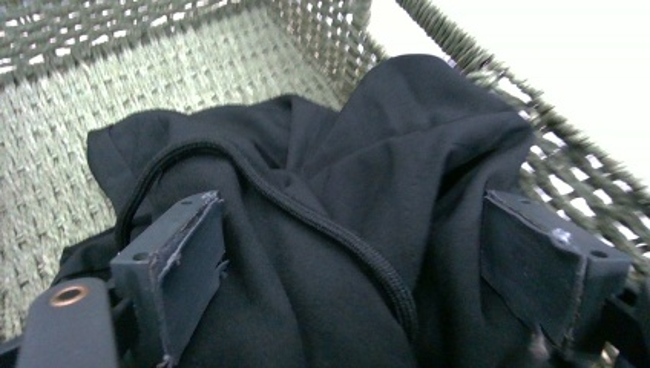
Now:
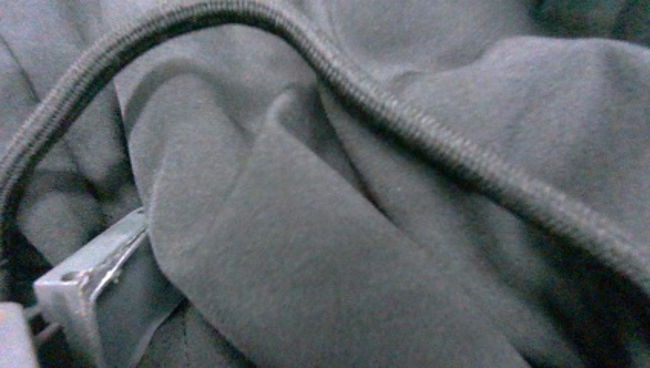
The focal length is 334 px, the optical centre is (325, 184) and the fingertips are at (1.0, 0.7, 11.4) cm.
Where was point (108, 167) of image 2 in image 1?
[188, 219]
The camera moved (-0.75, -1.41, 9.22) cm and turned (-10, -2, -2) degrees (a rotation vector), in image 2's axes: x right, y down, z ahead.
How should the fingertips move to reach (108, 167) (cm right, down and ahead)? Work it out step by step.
Same point in image 1: (188, 219)
Lens distortion: small
With the camera's turn undone = (188, 219) rotated by (10, 2, 2) degrees = (202, 156)
Parallax in x = 202 - 108 = 94 px
Pixels from centre = 202 - 325 = -123 px
Depth = (focal length * move right - pixels from centre * move ahead) / parallax = (334 * (-0.75) - (-123) * 9.22) / 94 = (-250.5 - (-1134.06)) / 94 = 883.56 / 94 = 9.4 cm
Right of the camera = (x - centre x) * depth / focal length = (108 - 325) * 9.4 / 334 = -6.1 cm
Down from the camera = (y - centre y) * depth / focal length = (167 - 184) * 9.4 / 334 = -0.5 cm
Offset = (right, down, depth) - fingertips = (-6.1, -0.5, 9.4) - (1.0, 0.7, 11.4) = (-7.1, -1.2, -2.0) cm
Is that point where the fingertips would close? no
